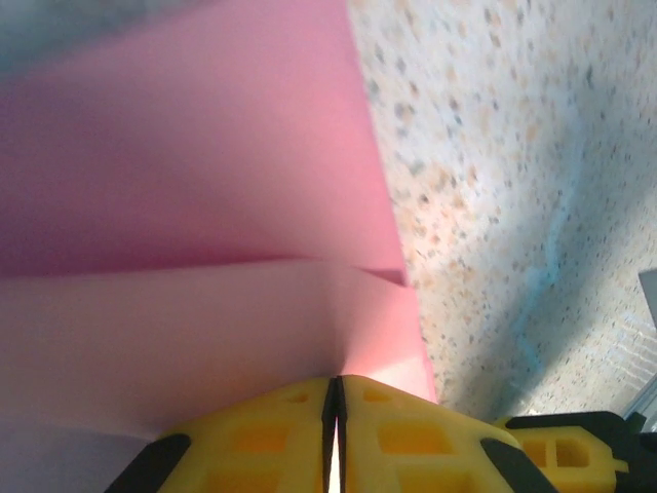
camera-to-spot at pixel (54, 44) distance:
1.7 in
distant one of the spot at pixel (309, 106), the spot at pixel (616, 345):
the spot at pixel (616, 345)
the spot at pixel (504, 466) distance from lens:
2.2 in
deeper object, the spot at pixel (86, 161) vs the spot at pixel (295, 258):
the spot at pixel (295, 258)
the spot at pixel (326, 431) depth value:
2.8 in
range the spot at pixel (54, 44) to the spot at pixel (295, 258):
1.8 in
